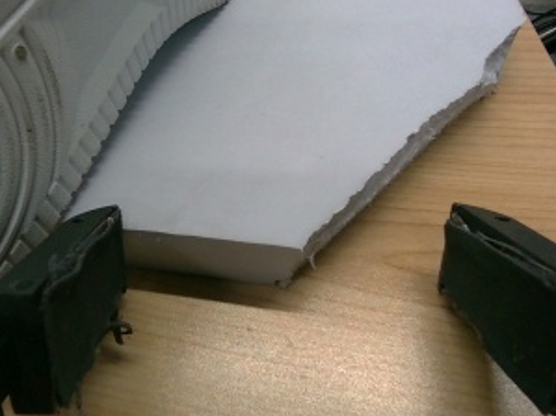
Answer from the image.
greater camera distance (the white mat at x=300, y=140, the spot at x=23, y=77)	the white mat at x=300, y=140
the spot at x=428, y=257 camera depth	11.2 centimeters
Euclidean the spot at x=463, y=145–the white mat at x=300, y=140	6.1 centimeters
